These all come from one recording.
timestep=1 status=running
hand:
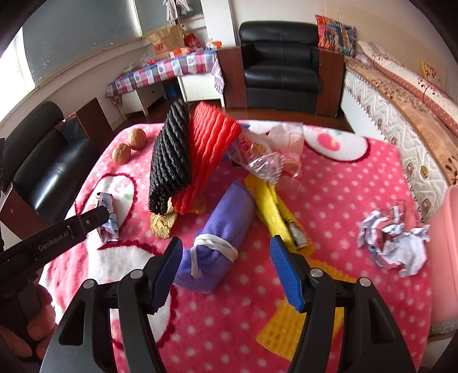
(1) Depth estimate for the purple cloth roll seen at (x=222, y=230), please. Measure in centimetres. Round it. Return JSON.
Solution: {"estimate_cm": 14}
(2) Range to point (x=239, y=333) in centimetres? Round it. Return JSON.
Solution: {"estimate_cm": 11}
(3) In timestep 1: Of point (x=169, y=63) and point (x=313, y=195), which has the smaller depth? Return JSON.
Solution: {"estimate": "point (x=313, y=195)"}
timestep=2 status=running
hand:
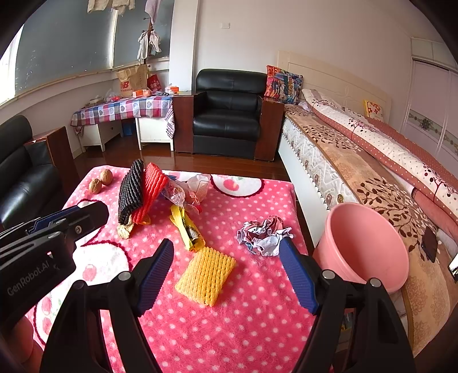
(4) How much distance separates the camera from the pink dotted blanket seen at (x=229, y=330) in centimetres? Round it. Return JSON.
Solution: {"estimate_cm": 17}
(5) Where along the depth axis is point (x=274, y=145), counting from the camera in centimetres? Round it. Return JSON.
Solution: {"estimate_cm": 145}
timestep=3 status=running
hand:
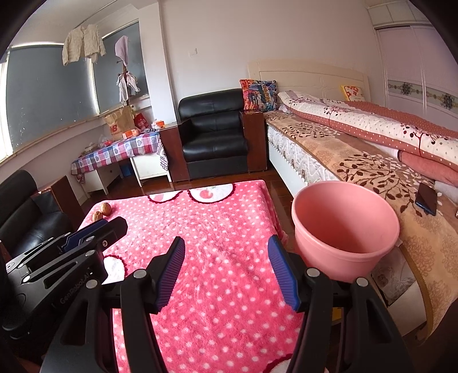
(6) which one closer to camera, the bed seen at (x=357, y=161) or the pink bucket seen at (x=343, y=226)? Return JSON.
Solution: {"estimate": "pink bucket"}
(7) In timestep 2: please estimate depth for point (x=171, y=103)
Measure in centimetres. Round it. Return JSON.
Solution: {"estimate_cm": 127}
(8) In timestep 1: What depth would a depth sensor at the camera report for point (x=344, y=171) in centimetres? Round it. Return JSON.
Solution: {"estimate_cm": 18}
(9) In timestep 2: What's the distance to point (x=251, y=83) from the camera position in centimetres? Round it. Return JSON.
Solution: {"estimate_cm": 155}
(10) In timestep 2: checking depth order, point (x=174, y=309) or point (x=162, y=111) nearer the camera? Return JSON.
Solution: {"estimate": "point (x=174, y=309)"}
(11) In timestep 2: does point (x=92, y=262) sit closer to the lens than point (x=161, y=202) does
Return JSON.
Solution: {"estimate": true}
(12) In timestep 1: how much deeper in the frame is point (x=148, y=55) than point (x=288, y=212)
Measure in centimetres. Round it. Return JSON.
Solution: {"estimate_cm": 132}
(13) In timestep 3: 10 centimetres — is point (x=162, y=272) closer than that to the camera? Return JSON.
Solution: {"estimate": true}
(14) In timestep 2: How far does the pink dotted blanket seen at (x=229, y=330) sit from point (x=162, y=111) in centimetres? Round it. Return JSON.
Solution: {"estimate_cm": 157}
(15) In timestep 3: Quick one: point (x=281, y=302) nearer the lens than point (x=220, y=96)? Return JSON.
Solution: {"estimate": true}
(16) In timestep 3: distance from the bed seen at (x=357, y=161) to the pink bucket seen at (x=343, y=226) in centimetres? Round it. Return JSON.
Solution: {"estimate_cm": 26}
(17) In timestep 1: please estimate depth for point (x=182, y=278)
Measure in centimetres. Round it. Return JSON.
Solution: {"estimate_cm": 12}
